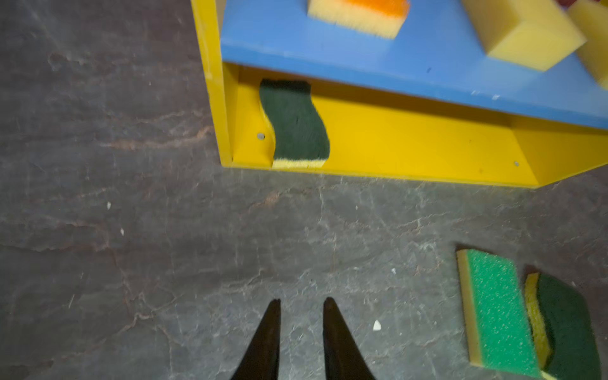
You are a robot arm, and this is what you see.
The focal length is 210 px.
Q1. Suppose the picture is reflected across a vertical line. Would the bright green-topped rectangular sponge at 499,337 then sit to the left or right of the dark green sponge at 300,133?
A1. Left.

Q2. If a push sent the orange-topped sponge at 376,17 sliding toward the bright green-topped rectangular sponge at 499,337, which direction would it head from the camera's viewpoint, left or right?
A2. Right.

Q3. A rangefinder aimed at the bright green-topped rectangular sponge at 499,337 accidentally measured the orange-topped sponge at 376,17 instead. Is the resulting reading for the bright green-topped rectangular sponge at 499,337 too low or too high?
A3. Too low.

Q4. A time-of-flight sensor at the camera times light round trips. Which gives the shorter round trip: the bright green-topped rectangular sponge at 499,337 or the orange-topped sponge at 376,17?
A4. The orange-topped sponge.

